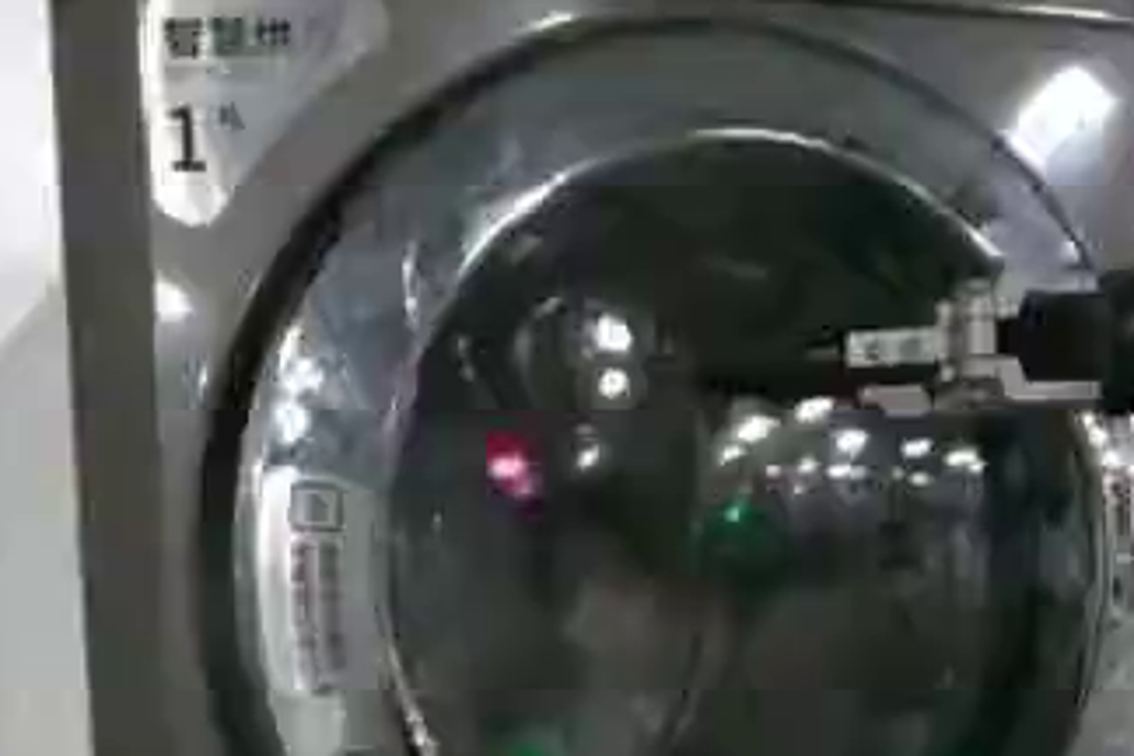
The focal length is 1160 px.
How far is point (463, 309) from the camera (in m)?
0.619
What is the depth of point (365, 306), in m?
0.591
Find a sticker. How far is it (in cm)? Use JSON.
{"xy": [316, 516], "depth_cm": 58.5}
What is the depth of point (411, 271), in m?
0.597
